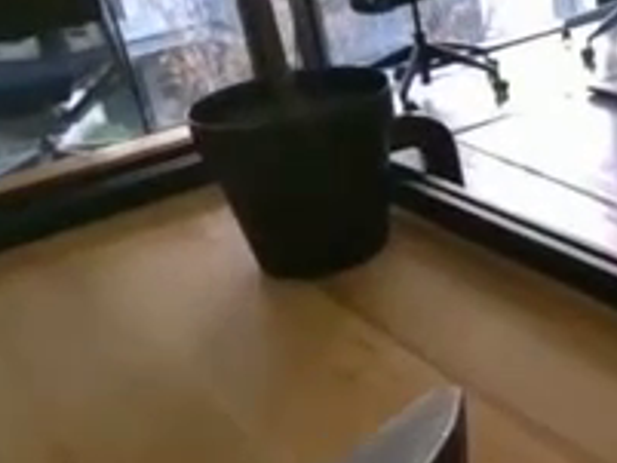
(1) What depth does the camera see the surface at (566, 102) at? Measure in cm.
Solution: Roughly 360.9 cm.
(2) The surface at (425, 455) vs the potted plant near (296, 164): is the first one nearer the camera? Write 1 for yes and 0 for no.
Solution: 1
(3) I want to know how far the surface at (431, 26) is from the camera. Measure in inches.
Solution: Roughly 162.0 in.
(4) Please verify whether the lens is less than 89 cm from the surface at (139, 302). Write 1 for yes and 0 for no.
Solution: 1
